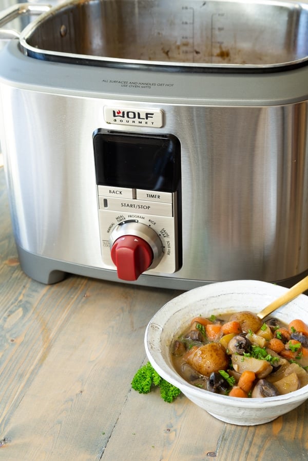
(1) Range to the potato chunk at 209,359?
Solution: Approx. 35.9 inches.
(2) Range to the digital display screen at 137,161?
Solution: Approx. 38.9 inches.
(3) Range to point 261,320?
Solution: Approx. 38.7 inches.
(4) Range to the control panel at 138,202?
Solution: Approx. 39.8 inches.
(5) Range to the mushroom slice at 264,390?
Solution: Approx. 34.7 inches.
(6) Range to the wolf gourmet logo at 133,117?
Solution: Approx. 37.8 inches.
